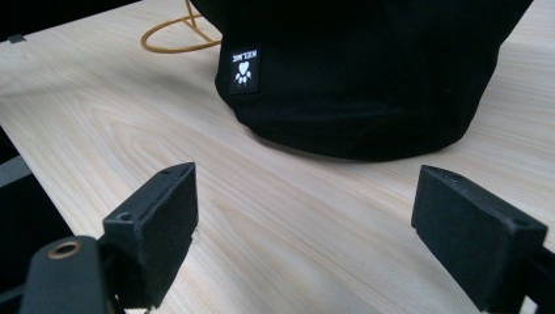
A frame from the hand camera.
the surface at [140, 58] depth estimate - 37 cm
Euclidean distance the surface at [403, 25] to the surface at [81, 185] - 22 cm
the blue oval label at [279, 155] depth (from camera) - Not visible
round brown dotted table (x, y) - Not in view
